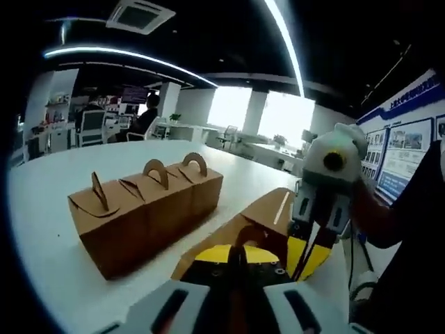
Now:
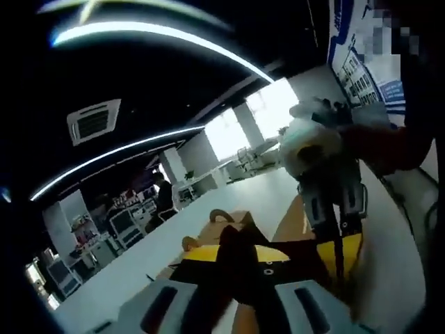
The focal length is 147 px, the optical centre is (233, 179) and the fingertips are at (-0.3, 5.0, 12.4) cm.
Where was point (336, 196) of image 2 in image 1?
[322, 212]
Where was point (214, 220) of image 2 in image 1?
[186, 164]
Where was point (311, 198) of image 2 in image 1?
[305, 197]
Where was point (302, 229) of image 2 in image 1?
[274, 220]
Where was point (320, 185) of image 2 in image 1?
[317, 192]
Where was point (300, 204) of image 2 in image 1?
[278, 198]
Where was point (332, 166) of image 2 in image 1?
[333, 188]
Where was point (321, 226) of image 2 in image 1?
[301, 224]
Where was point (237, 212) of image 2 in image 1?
[211, 170]
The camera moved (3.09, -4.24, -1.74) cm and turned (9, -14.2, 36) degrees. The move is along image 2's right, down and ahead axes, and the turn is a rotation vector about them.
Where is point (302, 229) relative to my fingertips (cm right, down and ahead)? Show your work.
Match in image 1: (274, 220)
Lens distortion: too large to triangulate
Estimated depth ≈ 17.5 cm
Right of the camera ≈ 9.3 cm
Down from the camera ≈ 6.7 cm
Offset = (right, down, depth) - fingertips = (9.3, 6.7, 17.5) - (-0.3, 5.0, 12.4) = (9.6, 1.7, 5.1) cm
Would closing now pinch that exact spot? no
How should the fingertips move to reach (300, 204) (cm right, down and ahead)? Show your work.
Match in image 1: (278, 198)
Lens distortion: too large to triangulate
Estimated depth ≈ 20.8 cm
Right of the camera ≈ 10.3 cm
Down from the camera ≈ 3.9 cm
Offset = (right, down, depth) - fingertips = (10.3, 3.9, 20.8) - (-0.3, 5.0, 12.4) = (10.6, -1.1, 8.4) cm
Would closing now pinch that exact spot? no
